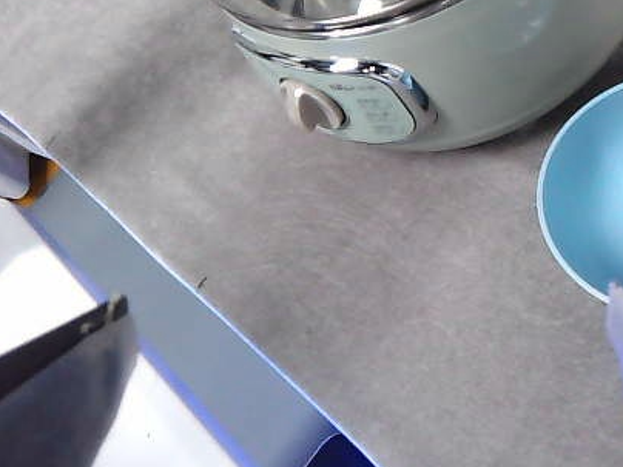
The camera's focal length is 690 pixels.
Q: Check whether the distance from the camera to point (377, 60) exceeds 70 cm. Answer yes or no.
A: No.
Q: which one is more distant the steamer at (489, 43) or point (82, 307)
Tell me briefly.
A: Point (82, 307) is further away.
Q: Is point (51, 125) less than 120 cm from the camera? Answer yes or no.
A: Yes.
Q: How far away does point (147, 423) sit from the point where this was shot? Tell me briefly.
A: Maybe 45.3 cm.
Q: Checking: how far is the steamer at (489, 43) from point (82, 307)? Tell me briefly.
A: Approximately 34.3 cm.
